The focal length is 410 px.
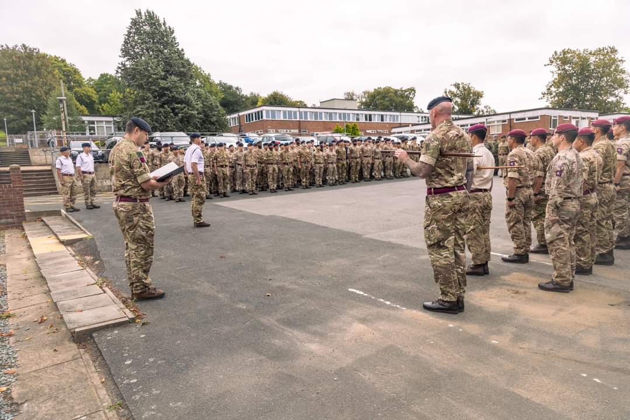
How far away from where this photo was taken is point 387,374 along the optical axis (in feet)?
10.7

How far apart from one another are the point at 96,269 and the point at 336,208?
700 centimetres

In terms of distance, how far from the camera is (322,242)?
7.93 m

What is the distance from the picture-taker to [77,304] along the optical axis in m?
4.86

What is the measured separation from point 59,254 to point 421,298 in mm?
6637

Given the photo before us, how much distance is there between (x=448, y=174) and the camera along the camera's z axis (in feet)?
14.3

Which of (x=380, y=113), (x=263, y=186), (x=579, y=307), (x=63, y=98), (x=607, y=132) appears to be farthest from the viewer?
(x=380, y=113)

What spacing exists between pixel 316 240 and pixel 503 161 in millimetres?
12966

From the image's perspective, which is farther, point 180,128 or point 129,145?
point 180,128

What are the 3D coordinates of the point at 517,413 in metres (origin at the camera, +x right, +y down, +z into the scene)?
(1.35, 1.36, 2.73)

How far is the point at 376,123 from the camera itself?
218ft

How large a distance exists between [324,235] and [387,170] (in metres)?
14.9

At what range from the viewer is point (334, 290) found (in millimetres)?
5246

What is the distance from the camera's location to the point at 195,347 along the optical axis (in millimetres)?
3812

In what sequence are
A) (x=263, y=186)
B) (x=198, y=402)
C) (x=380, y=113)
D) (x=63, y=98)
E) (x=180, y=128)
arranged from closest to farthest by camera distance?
(x=198, y=402) < (x=263, y=186) < (x=63, y=98) < (x=180, y=128) < (x=380, y=113)

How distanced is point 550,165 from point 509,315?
2257 mm

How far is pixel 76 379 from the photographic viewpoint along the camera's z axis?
134 inches

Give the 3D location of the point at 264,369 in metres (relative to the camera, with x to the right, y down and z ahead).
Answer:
(-0.42, 1.32, 3.38)

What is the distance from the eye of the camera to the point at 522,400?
2887 millimetres

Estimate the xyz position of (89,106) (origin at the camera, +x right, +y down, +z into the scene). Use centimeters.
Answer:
(-4319, -1981, 7838)

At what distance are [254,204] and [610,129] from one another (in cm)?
989

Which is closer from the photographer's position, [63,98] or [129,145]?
[129,145]

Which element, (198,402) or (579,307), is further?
(579,307)
